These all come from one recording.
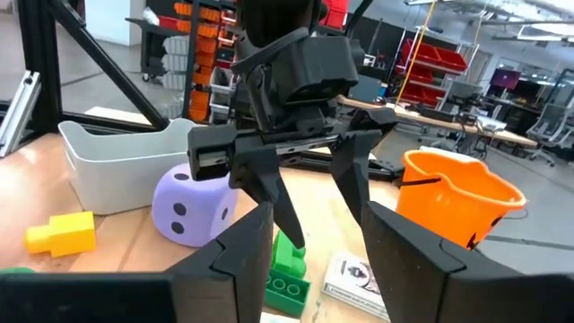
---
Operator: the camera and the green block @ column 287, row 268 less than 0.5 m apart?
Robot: Yep.
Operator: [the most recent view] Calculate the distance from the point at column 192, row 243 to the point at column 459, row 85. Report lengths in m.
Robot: 3.9 m
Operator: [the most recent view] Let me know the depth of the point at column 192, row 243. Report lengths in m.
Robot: Depth: 0.3 m.
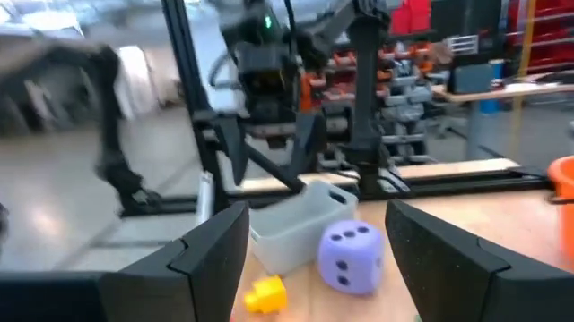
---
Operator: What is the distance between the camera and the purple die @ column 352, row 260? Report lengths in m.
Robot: Approximately 0.4 m.
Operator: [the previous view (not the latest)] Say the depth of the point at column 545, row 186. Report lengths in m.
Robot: Looks like 4.0 m.
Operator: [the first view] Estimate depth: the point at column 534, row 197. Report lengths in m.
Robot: I'd say 3.5 m.
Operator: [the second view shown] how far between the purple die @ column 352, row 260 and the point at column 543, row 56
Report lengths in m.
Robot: Straight line: 4.6 m.
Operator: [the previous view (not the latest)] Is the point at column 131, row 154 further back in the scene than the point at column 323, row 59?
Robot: Yep.
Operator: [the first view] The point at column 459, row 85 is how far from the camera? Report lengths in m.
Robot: Looks like 3.5 m.
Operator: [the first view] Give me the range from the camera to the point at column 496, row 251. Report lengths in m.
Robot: Its depth is about 2.2 m.
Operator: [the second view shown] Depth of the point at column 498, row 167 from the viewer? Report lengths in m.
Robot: It's 0.7 m away.
